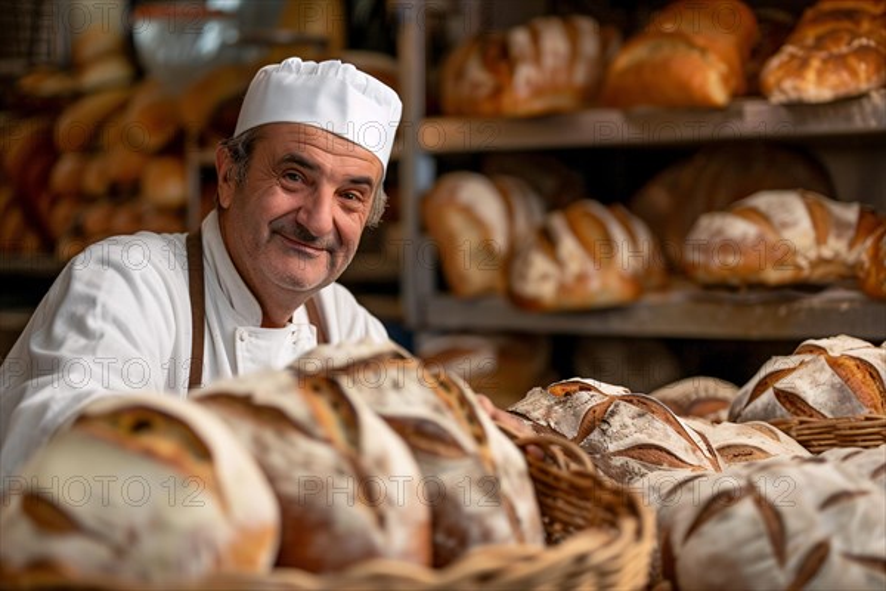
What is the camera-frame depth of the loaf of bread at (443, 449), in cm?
96.5
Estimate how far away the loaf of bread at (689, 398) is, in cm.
197.9
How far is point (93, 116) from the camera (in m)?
4.566
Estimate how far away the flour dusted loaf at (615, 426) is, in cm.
134.0
